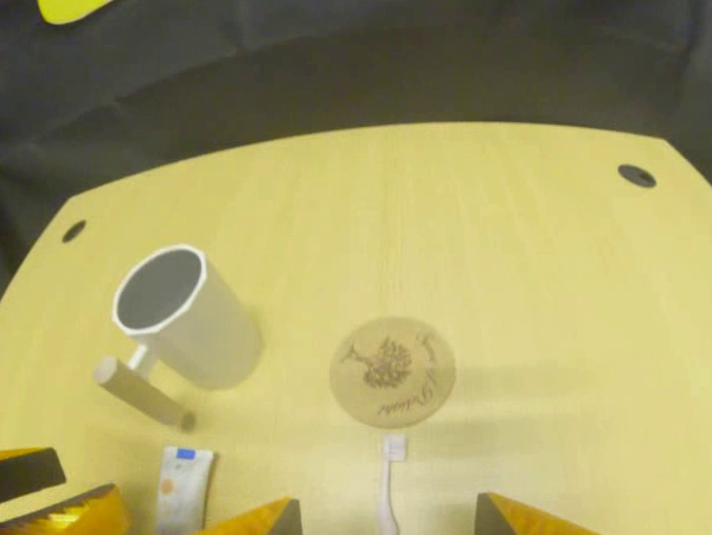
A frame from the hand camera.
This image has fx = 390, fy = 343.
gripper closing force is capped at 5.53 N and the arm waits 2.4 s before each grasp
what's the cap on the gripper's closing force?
the closing force is capped at 5.53 N.
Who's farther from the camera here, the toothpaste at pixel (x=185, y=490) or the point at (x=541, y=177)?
The point at (x=541, y=177)
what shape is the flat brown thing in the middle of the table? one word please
round
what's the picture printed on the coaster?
a dark tree
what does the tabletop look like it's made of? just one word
wood
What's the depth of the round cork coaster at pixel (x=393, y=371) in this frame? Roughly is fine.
~0.27 m
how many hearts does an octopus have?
three hearts
